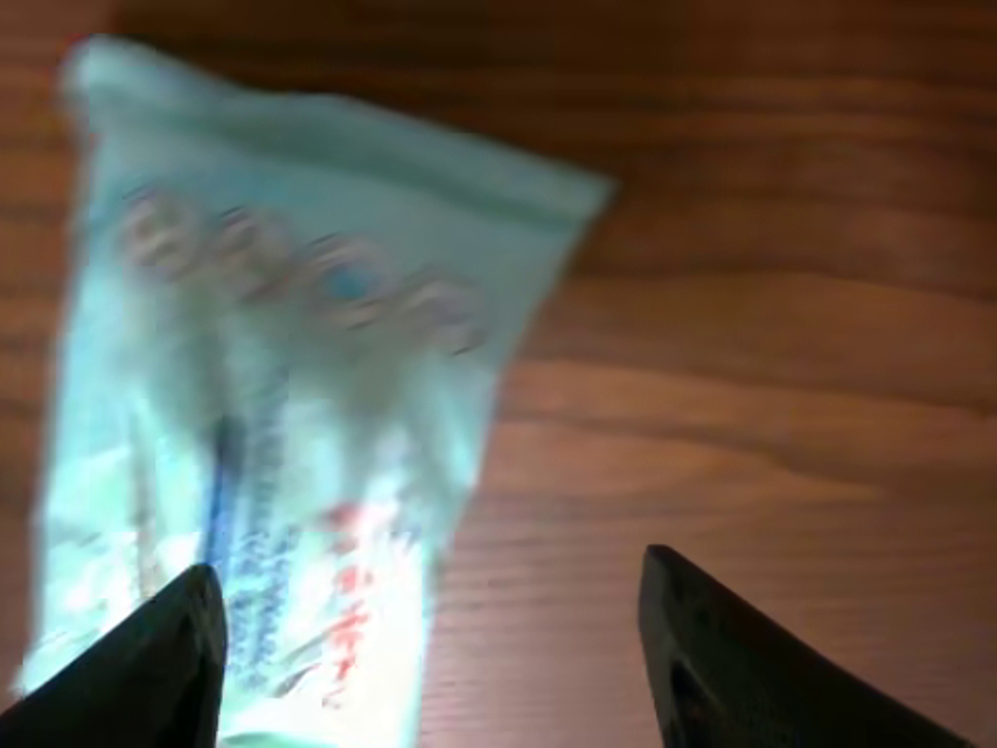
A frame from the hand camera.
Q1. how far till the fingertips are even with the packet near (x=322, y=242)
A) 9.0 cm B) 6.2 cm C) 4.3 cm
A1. B)

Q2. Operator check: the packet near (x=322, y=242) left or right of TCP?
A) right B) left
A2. B)

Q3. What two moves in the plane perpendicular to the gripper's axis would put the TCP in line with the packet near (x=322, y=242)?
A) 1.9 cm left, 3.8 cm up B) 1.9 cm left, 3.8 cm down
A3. A)

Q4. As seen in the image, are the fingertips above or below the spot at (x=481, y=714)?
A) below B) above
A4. B)

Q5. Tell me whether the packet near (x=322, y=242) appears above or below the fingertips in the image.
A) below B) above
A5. B)

